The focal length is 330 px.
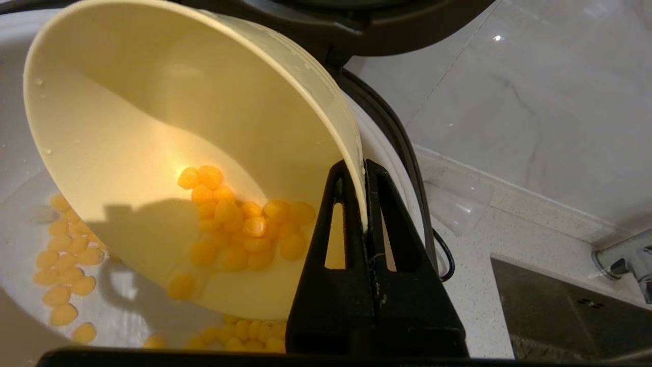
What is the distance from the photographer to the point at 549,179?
505mm

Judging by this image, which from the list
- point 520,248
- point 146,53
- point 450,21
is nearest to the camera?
point 146,53

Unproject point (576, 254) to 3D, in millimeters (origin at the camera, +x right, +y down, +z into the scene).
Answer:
(426, 120, 557)

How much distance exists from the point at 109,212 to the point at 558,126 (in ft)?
1.667

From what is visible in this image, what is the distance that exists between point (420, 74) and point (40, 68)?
36.7 cm

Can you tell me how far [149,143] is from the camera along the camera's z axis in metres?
0.163

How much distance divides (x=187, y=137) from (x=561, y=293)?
2.032 ft

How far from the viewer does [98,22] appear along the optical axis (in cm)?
10.4

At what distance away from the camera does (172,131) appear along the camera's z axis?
0.167 metres

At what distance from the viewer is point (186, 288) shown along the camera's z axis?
0.166 meters

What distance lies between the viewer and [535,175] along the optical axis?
50.2 cm

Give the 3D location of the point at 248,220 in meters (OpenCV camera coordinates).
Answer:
(-0.042, 0.020, 0.176)

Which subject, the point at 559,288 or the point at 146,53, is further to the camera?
the point at 559,288

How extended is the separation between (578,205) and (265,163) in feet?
1.911

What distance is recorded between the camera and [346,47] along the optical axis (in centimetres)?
26.6

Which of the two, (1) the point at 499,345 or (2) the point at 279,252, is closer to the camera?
(2) the point at 279,252

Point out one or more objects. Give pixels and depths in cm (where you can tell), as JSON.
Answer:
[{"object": "pot", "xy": [15, 255]}, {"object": "pale yellow bowl", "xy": [153, 127], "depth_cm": 16.2}]

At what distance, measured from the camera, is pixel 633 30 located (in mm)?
345
